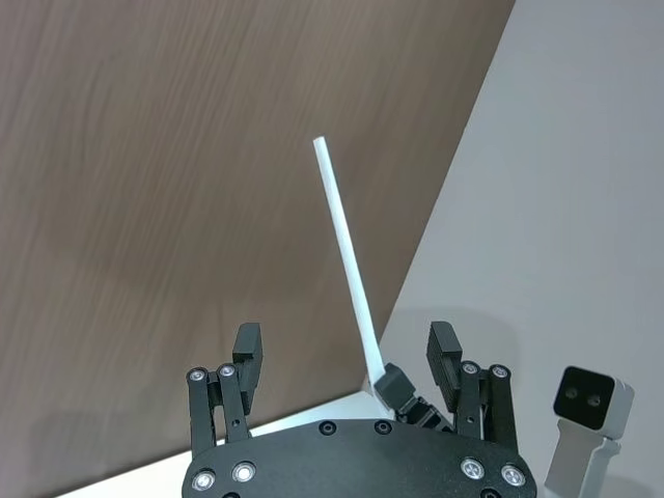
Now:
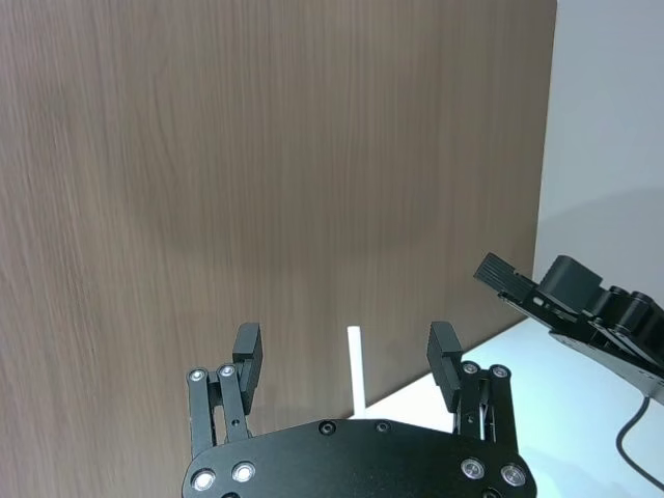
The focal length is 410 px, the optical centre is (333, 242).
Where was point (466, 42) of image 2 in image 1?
[402, 147]
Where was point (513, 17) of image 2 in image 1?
[442, 141]
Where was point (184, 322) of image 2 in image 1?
[63, 318]
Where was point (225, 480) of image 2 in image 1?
on the gripper
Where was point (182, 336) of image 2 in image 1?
[55, 332]
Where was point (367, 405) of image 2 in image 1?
hidden
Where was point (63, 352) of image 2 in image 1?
out of view
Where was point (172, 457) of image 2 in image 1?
out of view
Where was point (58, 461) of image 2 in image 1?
out of view
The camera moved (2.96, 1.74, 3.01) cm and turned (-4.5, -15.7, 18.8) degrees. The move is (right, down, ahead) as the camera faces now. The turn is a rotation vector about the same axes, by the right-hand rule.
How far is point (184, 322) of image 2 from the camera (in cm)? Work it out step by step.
In image 1: (63, 318)
Lens distortion: small
Corrected for the turn = (63, 318) rotated by (4.5, 15.7, -18.8) degrees = (231, 334)
Parallax in x = 231 − 184 = 47 px
Pixels from centre = 231 − 333 = -102 px
Depth = (focal length × move right − pixels from centre × move ahead) ÷ parallax = (410 × 2.96 − (-102) × 3.01) ÷ 47 = (1213.6 − (-307.02)) ÷ 47 = 1520.62 ÷ 47 = 32.4 cm
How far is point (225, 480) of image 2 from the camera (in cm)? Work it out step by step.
In image 1: it moves with the camera, so can't triangulate
Depth ≈ 11.9 cm
